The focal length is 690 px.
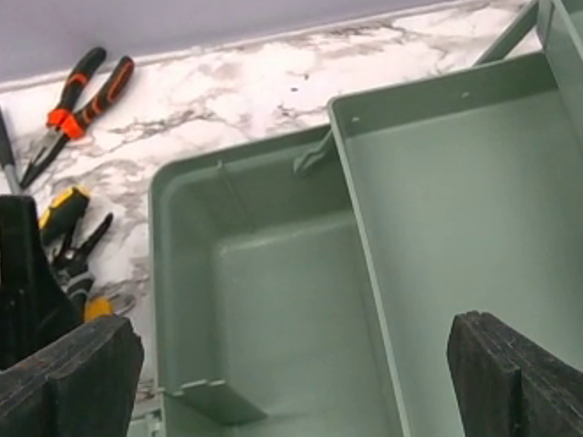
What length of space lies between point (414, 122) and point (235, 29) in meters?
0.301

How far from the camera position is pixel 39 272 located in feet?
1.333

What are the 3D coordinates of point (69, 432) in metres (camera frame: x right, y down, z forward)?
(-0.036, 0.034, 0.111)

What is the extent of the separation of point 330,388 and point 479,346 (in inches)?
15.30

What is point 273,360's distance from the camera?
520 mm

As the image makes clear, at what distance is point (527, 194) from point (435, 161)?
5.9 centimetres

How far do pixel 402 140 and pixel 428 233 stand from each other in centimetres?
6.8

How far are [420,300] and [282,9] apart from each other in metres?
0.379

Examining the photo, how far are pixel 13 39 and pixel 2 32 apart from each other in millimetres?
11

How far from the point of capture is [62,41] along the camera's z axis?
681 millimetres

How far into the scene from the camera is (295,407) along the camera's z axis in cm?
50.0

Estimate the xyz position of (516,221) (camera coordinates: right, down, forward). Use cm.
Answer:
(13.1, 0.2, 39.7)

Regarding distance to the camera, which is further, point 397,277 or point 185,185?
point 185,185

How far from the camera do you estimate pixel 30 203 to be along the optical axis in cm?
39.0

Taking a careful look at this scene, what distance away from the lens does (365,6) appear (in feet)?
2.178

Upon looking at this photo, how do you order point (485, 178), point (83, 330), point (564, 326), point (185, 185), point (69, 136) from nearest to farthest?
point (83, 330)
point (564, 326)
point (485, 178)
point (185, 185)
point (69, 136)

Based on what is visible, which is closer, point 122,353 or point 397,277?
point 122,353

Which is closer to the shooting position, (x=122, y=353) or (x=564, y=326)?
(x=122, y=353)

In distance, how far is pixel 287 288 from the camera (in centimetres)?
54.5

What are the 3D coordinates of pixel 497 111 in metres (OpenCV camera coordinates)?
(0.130, -0.067, 0.434)

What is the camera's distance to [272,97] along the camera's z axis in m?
0.643

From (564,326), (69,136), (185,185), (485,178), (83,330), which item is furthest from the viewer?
(69,136)

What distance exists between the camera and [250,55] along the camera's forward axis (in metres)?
0.671
